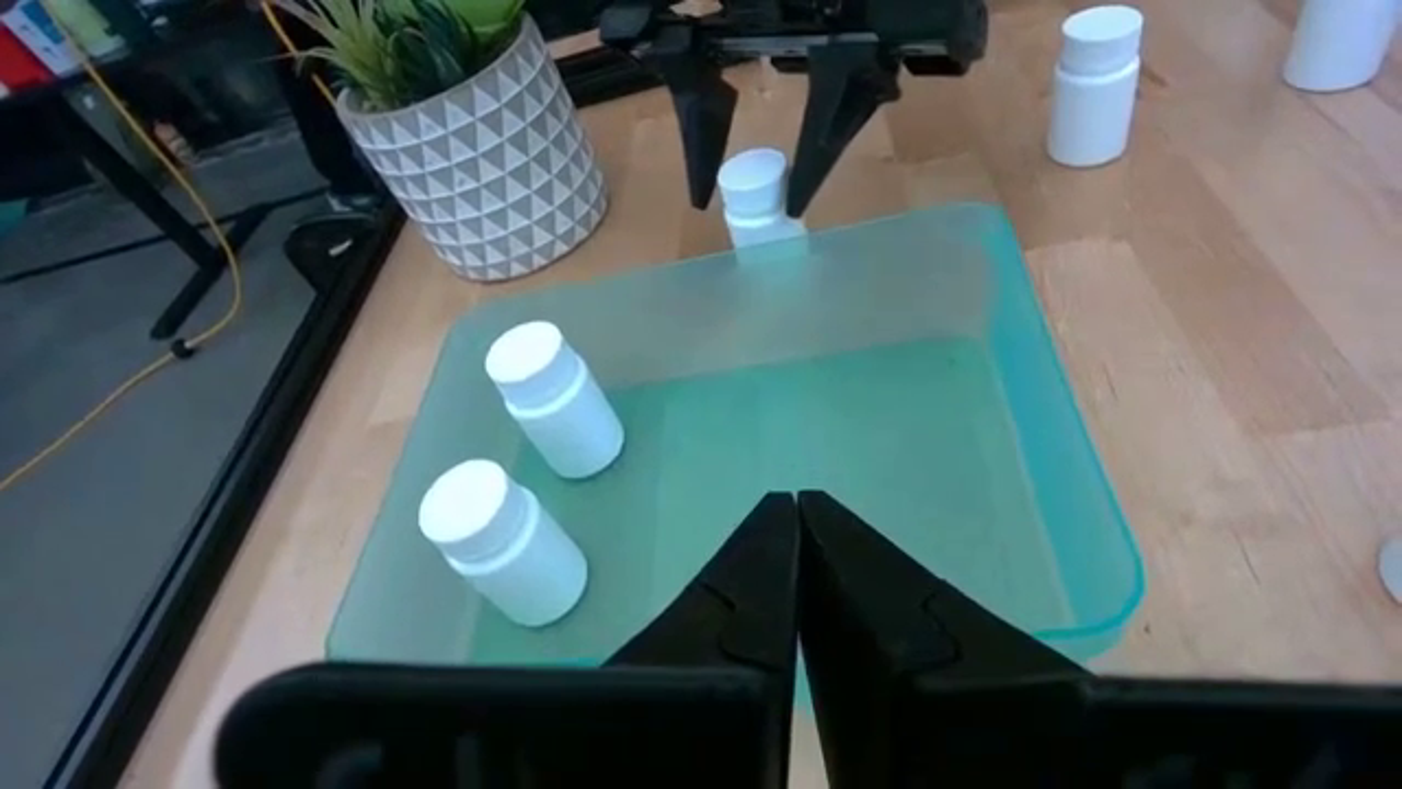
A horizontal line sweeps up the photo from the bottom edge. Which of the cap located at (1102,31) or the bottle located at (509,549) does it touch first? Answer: the bottle
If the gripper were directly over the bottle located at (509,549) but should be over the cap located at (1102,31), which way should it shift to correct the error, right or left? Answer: right
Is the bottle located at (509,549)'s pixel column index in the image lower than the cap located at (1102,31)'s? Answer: yes
